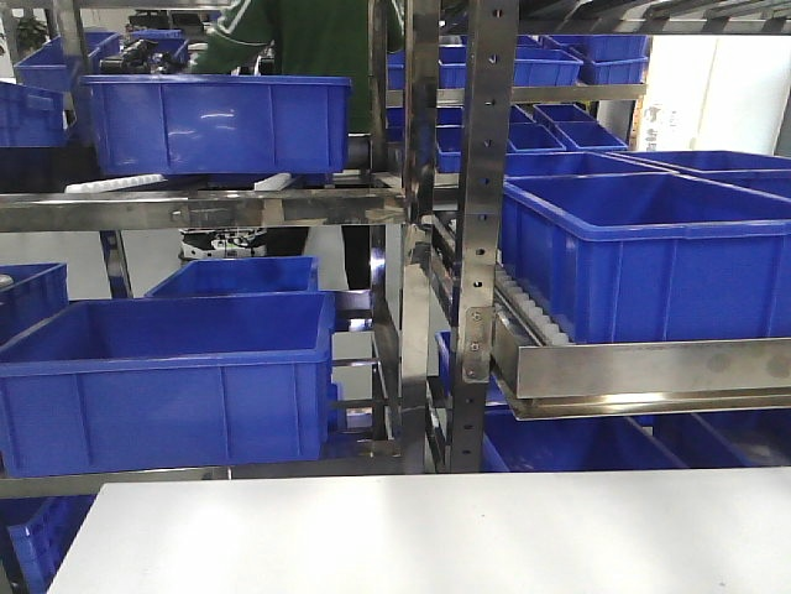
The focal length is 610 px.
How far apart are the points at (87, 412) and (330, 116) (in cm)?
64.4
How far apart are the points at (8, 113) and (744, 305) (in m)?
1.269
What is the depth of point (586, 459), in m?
1.439
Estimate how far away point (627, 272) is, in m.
0.748
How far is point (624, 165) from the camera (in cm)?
143.6
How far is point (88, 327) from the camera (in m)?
1.135
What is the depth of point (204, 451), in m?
0.881
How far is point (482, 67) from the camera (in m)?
0.724
